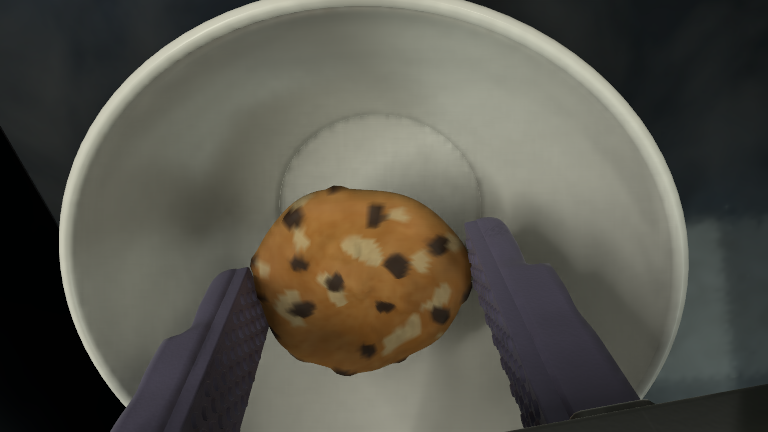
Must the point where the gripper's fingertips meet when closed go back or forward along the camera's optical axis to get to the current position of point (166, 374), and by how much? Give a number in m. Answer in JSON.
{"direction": "back", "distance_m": 0.043}

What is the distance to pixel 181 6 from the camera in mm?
166

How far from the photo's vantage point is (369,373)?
0.193 metres

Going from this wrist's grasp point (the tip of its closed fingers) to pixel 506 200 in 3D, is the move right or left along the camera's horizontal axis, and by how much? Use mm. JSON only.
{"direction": "right", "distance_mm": 45}

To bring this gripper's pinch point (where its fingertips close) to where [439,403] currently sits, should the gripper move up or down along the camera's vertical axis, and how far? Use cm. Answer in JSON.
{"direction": "down", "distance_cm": 4.7}

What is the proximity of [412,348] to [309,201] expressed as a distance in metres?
0.053

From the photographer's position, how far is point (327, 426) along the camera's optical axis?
18.3 cm

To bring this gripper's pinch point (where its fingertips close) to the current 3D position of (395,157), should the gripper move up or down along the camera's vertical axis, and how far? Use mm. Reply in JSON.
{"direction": "up", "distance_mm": 35}

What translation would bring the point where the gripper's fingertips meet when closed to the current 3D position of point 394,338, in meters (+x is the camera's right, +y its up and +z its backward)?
(0.009, -0.018, -0.002)

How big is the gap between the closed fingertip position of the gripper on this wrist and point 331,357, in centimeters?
2.6

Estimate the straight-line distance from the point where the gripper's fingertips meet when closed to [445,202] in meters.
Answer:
0.047

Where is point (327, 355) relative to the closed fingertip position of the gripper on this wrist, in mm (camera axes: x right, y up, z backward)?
(-10, -24, -4)

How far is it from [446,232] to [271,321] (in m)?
0.054

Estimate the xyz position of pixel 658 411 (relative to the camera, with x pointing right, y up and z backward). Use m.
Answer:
(0.031, -0.022, -0.060)

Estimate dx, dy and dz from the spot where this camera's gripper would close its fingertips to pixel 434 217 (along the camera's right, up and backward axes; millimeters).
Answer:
(19, 16, 12)

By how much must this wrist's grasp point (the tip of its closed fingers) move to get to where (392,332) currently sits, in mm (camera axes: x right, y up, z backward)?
(8, -16, -1)

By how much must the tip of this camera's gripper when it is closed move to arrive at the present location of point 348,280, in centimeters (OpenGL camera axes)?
(-0.4, -0.1, 0.7)

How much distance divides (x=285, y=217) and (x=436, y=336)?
2.17 inches

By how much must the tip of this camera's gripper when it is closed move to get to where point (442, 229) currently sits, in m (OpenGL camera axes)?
(0.021, 0.013, 0.011)

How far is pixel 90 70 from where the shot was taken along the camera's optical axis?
0.579 ft
